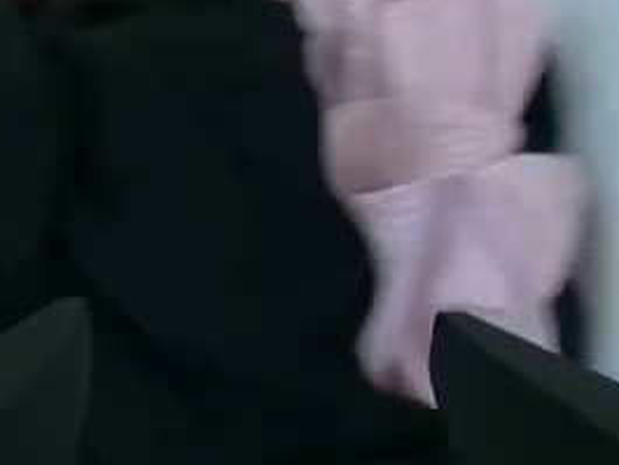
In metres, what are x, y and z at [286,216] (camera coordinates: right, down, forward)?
(-0.009, -0.006, 0.261)

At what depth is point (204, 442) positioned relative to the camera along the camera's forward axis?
0.833 feet

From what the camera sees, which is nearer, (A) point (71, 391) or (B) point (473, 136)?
(A) point (71, 391)

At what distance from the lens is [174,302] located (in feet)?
0.81

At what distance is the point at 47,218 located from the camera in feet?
0.79

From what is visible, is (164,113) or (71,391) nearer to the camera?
(71,391)

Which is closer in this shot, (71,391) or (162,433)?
(71,391)

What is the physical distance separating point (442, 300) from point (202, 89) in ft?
0.38

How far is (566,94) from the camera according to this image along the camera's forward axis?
364 mm

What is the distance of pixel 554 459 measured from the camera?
8.1 centimetres

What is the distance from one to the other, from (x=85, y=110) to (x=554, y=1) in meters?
0.24

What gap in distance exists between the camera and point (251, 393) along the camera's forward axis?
0.26m

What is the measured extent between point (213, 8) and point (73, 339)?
202mm

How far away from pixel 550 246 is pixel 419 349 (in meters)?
0.07

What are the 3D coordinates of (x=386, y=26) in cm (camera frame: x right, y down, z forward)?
(3.0, -8.3, 31.6)

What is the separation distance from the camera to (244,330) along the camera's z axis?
252mm

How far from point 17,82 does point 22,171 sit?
3.0 cm

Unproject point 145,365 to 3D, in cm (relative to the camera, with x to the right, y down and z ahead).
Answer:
(-5.5, 4.5, 24.9)

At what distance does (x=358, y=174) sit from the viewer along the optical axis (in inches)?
11.53

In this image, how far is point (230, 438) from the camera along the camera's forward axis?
257 mm
